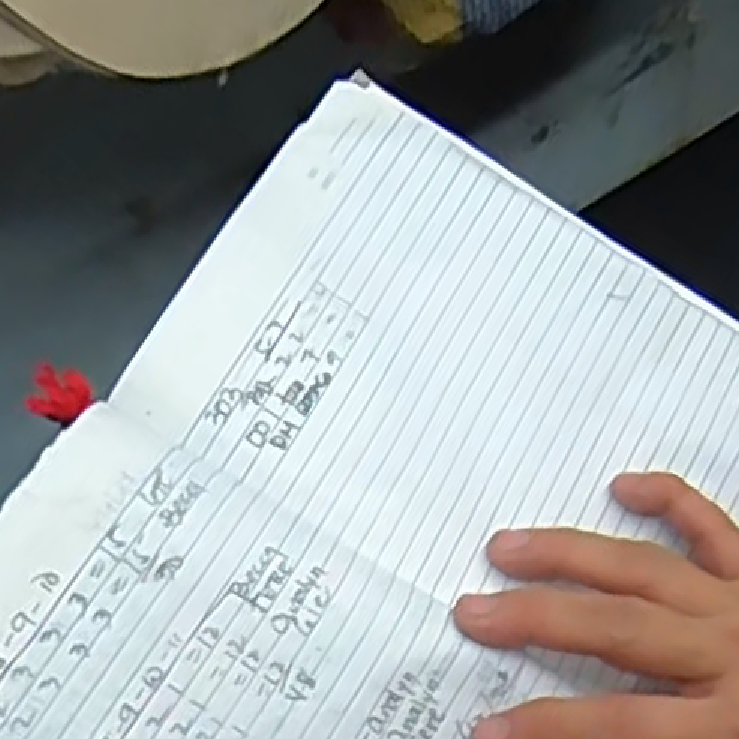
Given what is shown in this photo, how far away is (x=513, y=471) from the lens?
1.039 ft

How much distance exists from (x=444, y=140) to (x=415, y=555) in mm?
137

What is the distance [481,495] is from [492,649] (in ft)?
0.161

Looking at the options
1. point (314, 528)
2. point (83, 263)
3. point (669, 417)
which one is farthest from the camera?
point (83, 263)

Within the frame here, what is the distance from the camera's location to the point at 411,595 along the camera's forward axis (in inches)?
11.37

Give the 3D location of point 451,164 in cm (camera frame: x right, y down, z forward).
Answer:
(2.7, -6.4, 34.7)

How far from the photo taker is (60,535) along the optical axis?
259 mm

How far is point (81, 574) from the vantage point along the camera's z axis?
0.848 feet

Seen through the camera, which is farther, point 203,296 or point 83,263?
point 83,263

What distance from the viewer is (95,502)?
263 mm

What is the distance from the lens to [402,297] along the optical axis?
0.323 meters

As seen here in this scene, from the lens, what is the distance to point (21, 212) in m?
0.507

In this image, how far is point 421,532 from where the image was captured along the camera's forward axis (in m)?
0.300

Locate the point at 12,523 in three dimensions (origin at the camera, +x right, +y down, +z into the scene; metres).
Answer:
(-0.084, 0.038, 0.257)

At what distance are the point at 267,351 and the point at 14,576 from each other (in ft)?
0.303

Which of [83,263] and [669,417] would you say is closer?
[669,417]

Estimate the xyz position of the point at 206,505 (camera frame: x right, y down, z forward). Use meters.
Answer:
(-0.042, 0.036, 0.275)

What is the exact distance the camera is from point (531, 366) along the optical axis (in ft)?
1.077

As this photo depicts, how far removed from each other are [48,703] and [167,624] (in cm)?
3.3

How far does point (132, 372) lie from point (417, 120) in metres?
0.126

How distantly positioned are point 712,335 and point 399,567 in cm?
13.8

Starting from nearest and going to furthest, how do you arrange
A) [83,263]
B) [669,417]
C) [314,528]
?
1. [314,528]
2. [669,417]
3. [83,263]
